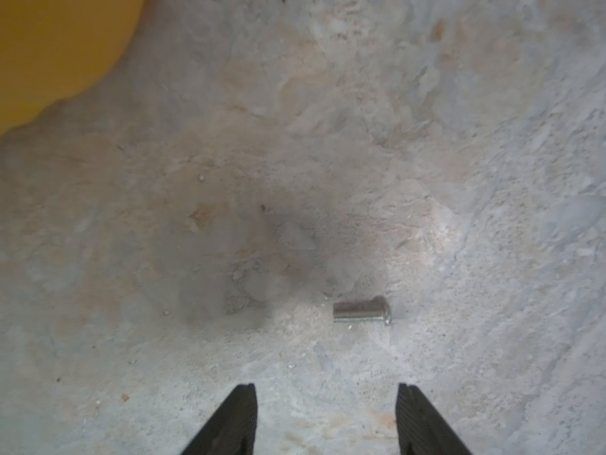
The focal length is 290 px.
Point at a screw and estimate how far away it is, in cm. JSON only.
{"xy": [369, 309], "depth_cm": 10.9}
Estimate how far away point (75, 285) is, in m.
0.103
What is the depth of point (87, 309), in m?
0.106
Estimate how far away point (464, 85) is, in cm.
8.6
